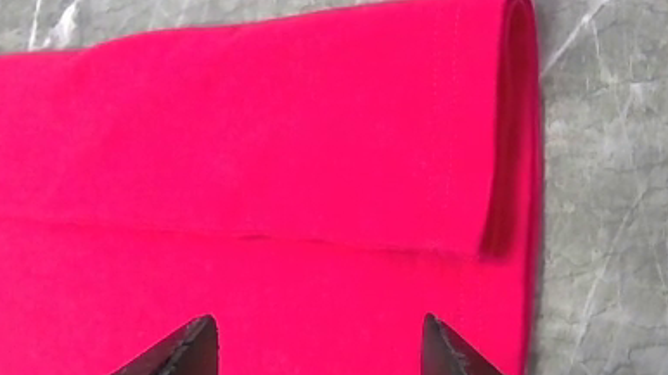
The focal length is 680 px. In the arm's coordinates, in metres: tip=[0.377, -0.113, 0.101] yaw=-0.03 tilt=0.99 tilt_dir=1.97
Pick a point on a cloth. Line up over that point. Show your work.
Cloth: pixel (314, 178)
Spot straight below the gripper: (470, 306)
Error right in the picture ≈ -0.055 m
Error up in the picture ≈ 0.043 m
Picture right, in the arm's axes = (cos(yaw), sin(yaw)) = (cos(-0.03), sin(-0.03)) = (1.000, -0.030)
Picture up, in the arm's axes = (-sin(yaw), cos(yaw)) = (0.030, 1.000)
Move = error right · picture right + error up · picture up = -0.055 · (1.000, -0.030) + 0.043 · (0.030, 1.000) = (-0.054, 0.045) m
Target = tip + move = (0.377, -0.113) + (-0.054, 0.045) = (0.323, -0.068) m
Length of the move = √((-0.054)² + 0.045²) = 0.070 m
Lined up to begin with (within 0.02 m)? 0.070 ≥ 0.02, so no
